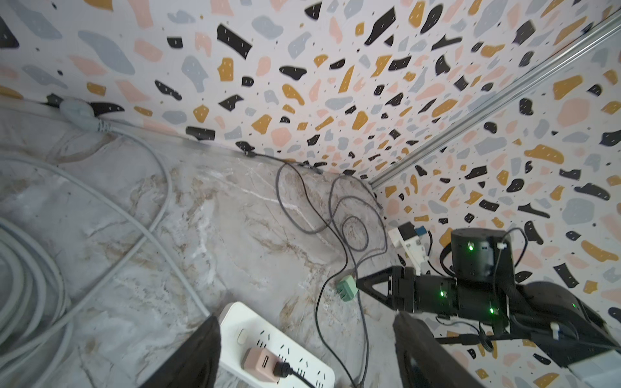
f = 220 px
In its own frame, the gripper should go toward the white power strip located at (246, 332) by 0.090 metres to the left and 0.223 metres down.
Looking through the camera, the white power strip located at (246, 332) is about 0.327 metres away.
